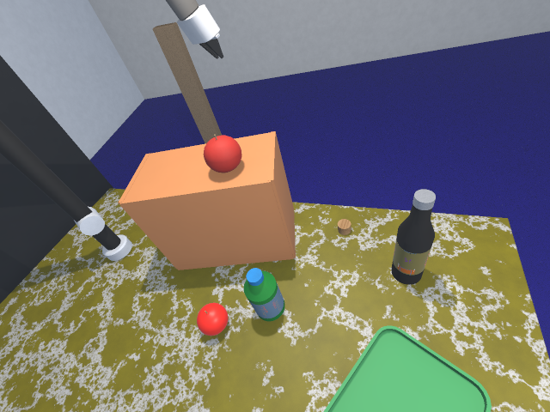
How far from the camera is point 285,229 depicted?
1.968 feet

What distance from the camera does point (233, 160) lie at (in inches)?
20.00

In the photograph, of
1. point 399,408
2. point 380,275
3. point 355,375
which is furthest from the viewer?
point 380,275

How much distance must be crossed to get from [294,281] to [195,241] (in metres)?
0.242

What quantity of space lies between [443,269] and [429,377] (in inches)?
8.54

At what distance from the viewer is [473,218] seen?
0.650 metres

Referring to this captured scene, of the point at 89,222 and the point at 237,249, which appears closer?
the point at 237,249

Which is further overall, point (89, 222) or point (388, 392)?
point (89, 222)

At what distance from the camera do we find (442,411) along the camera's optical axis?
429 mm

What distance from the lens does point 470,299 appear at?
0.532 metres

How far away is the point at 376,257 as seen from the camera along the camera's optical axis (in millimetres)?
632

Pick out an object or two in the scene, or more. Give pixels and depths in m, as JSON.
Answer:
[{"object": "cylinder", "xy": [344, 227], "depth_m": 0.680}, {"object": "bottle", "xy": [414, 239], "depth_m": 0.476}]

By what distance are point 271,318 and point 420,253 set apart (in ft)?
1.031

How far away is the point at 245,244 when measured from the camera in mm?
636

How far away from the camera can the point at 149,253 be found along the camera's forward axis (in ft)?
2.586

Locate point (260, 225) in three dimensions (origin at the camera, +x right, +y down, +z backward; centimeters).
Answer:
(-3.0, 4.1, -58.6)

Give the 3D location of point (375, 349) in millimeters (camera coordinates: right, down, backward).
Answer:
(181, 261, -506)

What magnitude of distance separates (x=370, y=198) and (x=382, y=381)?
4.702ft
